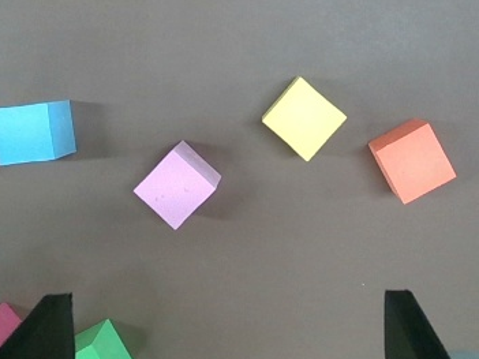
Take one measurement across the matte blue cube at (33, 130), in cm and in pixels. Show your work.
Physical size ≈ 5.7 cm
Opposite edges: (30, 105), (37, 161)
Size in pixels = √((37 − 30)² + (161 − 105)²) = 56 px
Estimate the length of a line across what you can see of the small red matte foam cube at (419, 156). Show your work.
Physical size ≈ 6.4 cm
Opposite edges: (383, 175), (440, 145)
Size in pixels = √((440 − 383)² + (175 − 145)²) = 64 px
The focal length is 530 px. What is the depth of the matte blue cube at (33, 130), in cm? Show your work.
Distance = focal length × physical size / size in pixels = 530 × 5.7 / 56 = 53.9 cm
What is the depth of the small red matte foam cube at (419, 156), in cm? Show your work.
Distance = focal length × physical size / size in pixels = 530 × 6.4 / 64 = 53.0 cm
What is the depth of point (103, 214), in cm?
60.1
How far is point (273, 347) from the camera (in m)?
0.609
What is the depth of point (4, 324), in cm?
58.0
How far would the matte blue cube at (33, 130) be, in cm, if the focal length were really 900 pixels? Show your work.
Distance = focal length × physical size / size in pixels = 900 × 5.7 / 56 = 91.6 cm
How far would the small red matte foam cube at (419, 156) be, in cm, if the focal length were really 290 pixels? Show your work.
Distance = focal length × physical size / size in pixels = 290 × 6.4 / 64 = 29.0 cm
